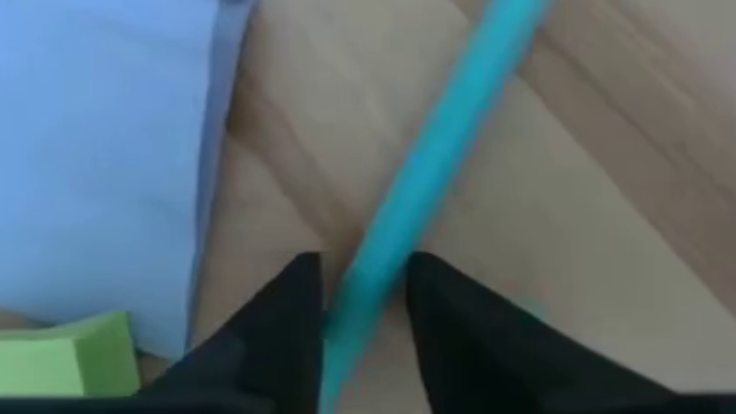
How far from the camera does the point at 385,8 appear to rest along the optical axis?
9.8cm

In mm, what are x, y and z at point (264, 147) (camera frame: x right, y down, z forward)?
(-19, -11, 102)

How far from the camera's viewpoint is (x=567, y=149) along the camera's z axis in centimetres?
9.8

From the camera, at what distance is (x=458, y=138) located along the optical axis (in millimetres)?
96

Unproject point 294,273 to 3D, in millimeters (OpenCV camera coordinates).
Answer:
(-12, 11, 96)

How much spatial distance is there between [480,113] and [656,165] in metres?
0.030

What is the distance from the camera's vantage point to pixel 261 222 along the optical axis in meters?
0.103

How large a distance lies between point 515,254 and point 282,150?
0.144 ft

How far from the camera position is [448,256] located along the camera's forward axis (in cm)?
10.2

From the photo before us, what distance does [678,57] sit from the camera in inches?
3.77

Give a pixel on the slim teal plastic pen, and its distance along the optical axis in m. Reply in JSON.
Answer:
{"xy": [446, 157], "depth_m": 0.097}

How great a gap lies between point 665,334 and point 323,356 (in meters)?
0.057

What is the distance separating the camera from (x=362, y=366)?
10.5cm

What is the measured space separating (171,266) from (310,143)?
3.2 cm

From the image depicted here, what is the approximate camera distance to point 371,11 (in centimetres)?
9.8
